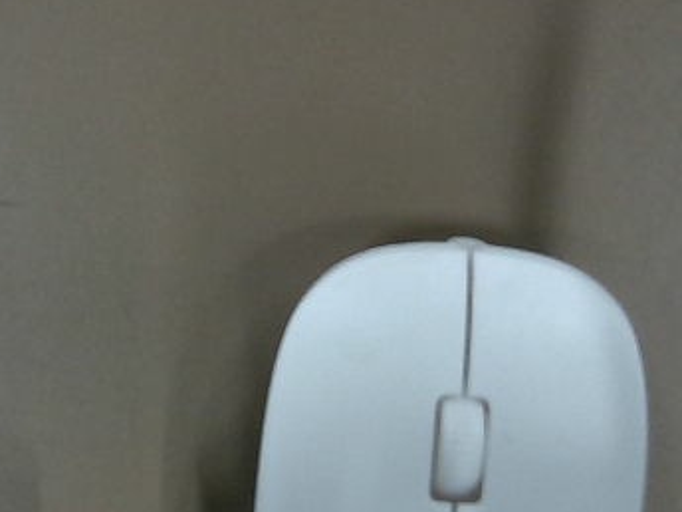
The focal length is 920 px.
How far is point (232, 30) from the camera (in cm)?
13.8
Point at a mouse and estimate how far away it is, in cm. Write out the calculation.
Position in the image: (451, 475)
Edge pixels: (255, 489), (641, 510)
Size in pixels = sqrt((641 - 255)^2 + (510 - 489)^2) = 387 px
True size: about 6.3 cm
Depth = focal length * true size / size in pixels = 920 * 6.3 / 387 = 15.0 cm
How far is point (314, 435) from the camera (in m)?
0.148
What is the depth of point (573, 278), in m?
0.142
